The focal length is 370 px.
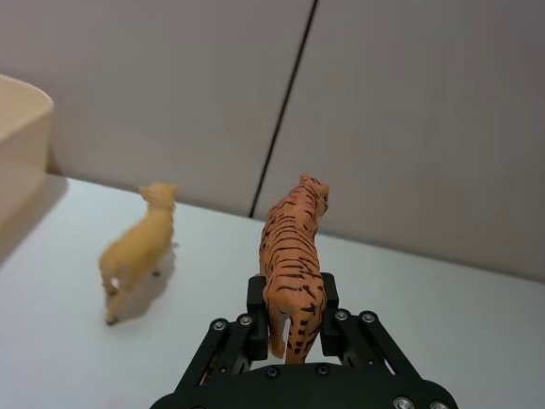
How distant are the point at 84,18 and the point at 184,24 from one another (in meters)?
0.078

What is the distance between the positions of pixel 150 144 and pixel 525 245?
16.42 inches

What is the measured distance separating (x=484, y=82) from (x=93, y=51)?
332 millimetres

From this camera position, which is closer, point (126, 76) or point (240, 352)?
point (240, 352)

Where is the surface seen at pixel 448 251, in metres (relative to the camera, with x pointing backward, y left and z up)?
(-0.411, -0.199, -0.053)

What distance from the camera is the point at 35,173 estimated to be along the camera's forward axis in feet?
0.956

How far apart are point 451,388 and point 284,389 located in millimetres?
207

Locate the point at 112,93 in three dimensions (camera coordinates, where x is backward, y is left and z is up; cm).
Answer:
(-32.4, 13.8, 9.6)

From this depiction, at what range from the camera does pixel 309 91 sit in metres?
0.323

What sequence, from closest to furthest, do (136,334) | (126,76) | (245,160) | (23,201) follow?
(136,334) < (23,201) < (126,76) < (245,160)

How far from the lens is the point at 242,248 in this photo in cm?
34.0

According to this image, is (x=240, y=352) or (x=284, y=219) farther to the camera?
(x=284, y=219)

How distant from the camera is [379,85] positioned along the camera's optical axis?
0.319m

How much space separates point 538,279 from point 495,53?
0.935ft

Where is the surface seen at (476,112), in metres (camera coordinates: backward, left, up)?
(-0.331, -0.186, 0.083)

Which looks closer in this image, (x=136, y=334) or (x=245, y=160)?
(x=136, y=334)

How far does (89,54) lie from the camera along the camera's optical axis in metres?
0.307

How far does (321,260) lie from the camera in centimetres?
35.7

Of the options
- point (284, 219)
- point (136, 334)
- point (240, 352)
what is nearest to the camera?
point (240, 352)

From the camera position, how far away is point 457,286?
37.5 cm

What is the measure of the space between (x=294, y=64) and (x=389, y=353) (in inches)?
9.81

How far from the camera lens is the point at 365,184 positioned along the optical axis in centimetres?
36.8

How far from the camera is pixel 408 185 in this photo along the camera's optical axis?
0.368 m
